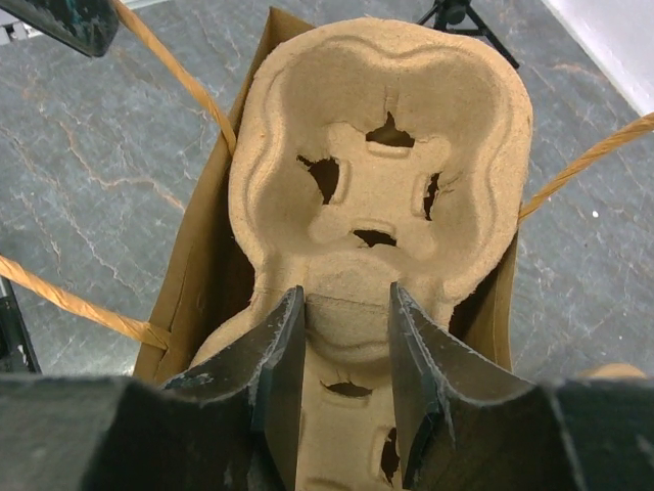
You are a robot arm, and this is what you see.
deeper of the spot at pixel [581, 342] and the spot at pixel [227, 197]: The spot at pixel [581, 342].
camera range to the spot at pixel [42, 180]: 17.3 inches.
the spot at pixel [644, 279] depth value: 17.7 inches.
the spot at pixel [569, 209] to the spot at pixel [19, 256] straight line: 21.7 inches.
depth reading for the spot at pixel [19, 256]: 16.3 inches.
